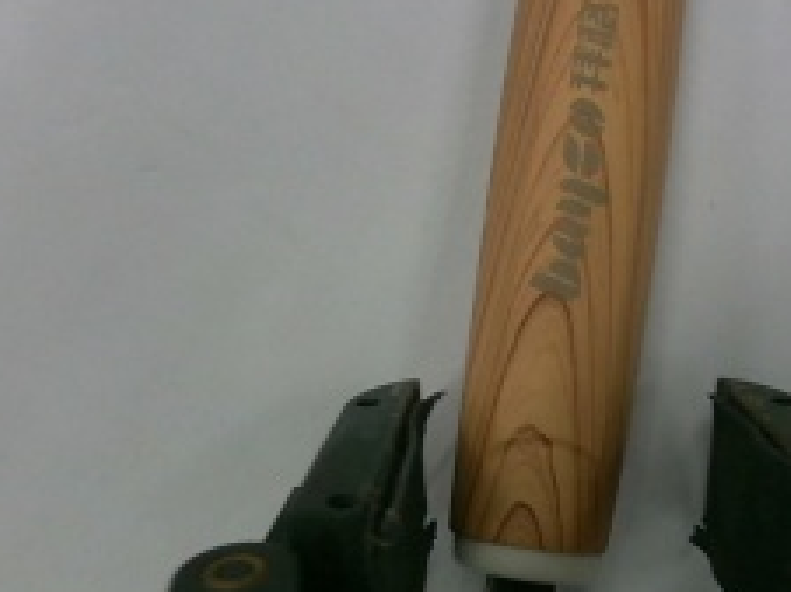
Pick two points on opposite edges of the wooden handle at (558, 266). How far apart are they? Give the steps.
Actual span ≈ 2.4 cm
Endpoints: (480, 255), (650, 279)
Span in the image = √((650 - 480)² + (279 - 255)²) = 172 px
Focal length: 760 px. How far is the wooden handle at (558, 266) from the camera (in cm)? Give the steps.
Depth = focal length × actual span / span in the image = 760 × 2.4 / 172 = 10.6 cm
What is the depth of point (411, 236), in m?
0.124
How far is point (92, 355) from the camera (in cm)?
12.8
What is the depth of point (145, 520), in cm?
12.8
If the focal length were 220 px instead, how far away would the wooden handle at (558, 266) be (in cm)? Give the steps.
Depth = focal length × actual span / span in the image = 220 × 2.4 / 172 = 3.1 cm
